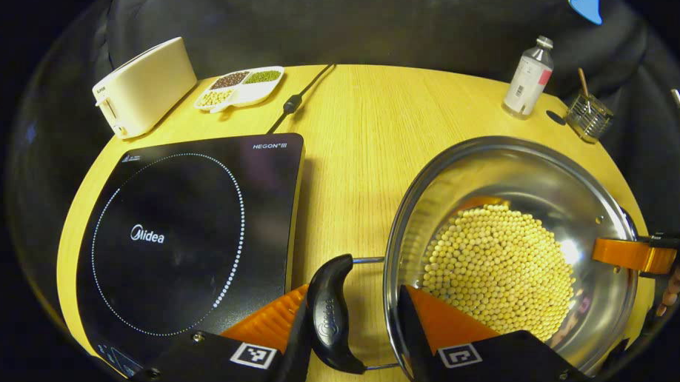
how far away is the steel pot at pixel <514, 167> from the camera in this shot
[m] Use a full sentence.

The camera's distance to the steel pot at pixel <514, 167> comes out to 0.171m.

Distance of the steel pot at pixel <514, 167> relative to the black induction cooktop at pixel <181, 238>, in m? Use a full sentence.

A straight line from the black induction cooktop at pixel <181, 238> to the steel pot at pixel <514, 167> would be 0.293m long.

What's the camera depth reading for the black induction cooktop at pixel <181, 238>, in m? Use a full sentence.

Measured from the camera, the black induction cooktop at pixel <181, 238> is 0.156m away.

From the camera's point of view, how much farther is the divided dish at pixel <240, 86> than the spot at <247, 286>, in m? Use a full sentence.

The front-to-back separation from the spot at <247, 286> back to the divided dish at pixel <240, 86> is 0.228m.

Which is closer to the camera if you compare the spot at <182, 158> and the spot at <315, 35>? Use a full sentence.

The spot at <182, 158> and the spot at <315, 35> differ in depth, and the closer of them is the spot at <182, 158>.

What's the depth of the spot at <406, 127> in this frame, in m? Use a full sentence.

The camera's distance to the spot at <406, 127> comes out to 0.294m.

Need the closer of the spot at <472, 78> and the spot at <354, 109> to the camera. Use a full sentence.

Of the spot at <472, 78> and the spot at <354, 109>, nearest the camera position is the spot at <354, 109>.

From this vantage point, how far off is the spot at <252, 82>, in m? Use a full sentence.

Along the camera's viewing axis, the spot at <252, 82> is 0.374m out.

